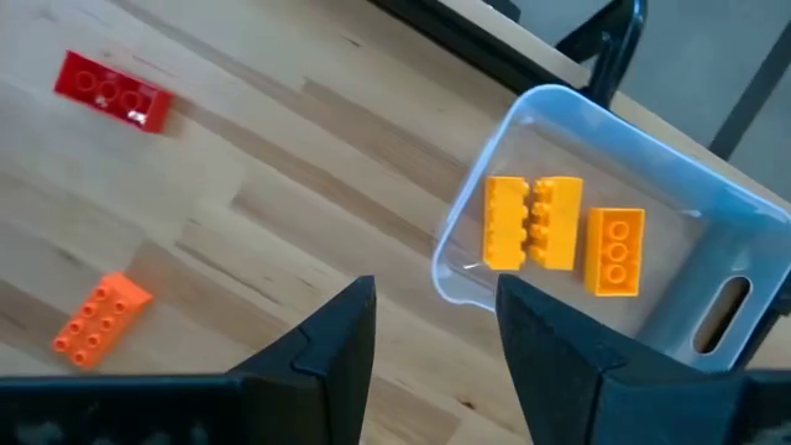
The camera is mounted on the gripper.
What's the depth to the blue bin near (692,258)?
About 12.4 inches.
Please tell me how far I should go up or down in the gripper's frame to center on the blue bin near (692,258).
3.1 inches down.
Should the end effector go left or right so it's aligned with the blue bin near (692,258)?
Right.
